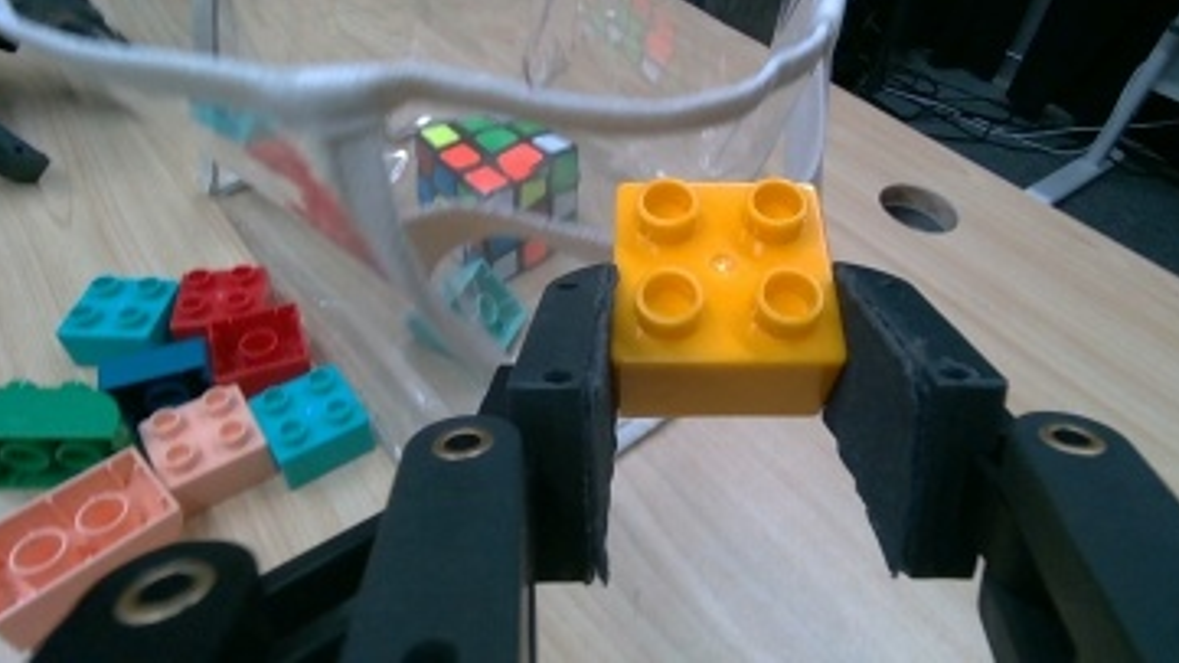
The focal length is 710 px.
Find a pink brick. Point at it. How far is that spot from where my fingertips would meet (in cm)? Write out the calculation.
Where the fingertips would meet: at (718, 326), depth ~ 11.2 cm
Pink brick: at (204, 439), depth ~ 23.9 cm
Ahead = object depth - fingertip depth = 23.9 - 11.2 = 12.7 cm
Right of the fingertips ~ -16.4 cm
Down from the fingertips ~ 4.8 cm
Total distance = sqrt(ahead**2 + right**2 + down**2) = sqrt(12.7**2 + (-16.4)**2 + 4.8**2) = 21.3 cm
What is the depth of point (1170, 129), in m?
1.765
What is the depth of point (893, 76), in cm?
202.0
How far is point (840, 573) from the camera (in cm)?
25.7
